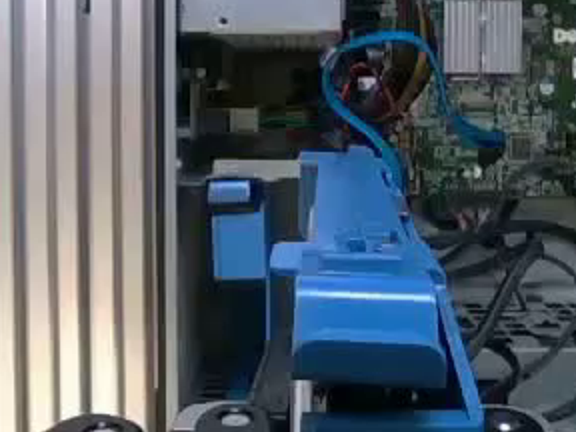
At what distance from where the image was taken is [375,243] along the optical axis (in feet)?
0.493

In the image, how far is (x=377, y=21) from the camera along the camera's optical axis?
0.424 m

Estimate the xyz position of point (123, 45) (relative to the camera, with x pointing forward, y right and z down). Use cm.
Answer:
(46.2, -9.8, -10.1)

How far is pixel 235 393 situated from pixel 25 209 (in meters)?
0.180

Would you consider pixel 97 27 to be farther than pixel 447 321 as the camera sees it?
Yes

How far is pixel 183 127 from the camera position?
1.066 feet

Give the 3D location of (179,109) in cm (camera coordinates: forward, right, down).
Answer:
(32.3, -4.5, -4.4)

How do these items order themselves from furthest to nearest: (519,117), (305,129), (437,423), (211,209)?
1. (519,117)
2. (305,129)
3. (211,209)
4. (437,423)

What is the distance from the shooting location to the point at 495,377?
0.388 m

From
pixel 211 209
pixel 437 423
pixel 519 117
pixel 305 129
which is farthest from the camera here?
pixel 519 117

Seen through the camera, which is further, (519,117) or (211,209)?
(519,117)

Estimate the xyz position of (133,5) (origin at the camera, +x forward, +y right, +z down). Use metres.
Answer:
(0.458, -0.092, -0.125)

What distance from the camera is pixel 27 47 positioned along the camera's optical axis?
0.462m

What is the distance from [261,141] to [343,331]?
27.7 centimetres

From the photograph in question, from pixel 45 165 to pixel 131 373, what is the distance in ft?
0.441

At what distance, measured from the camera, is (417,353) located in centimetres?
11.0

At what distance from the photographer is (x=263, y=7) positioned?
299 millimetres

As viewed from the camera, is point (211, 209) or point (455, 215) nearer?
point (211, 209)

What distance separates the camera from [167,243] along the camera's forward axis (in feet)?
1.015

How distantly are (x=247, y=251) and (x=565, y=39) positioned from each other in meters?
0.241

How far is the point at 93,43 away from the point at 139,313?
163mm

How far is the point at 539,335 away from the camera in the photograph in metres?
0.407

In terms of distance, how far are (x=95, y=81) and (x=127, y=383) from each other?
18.1 centimetres
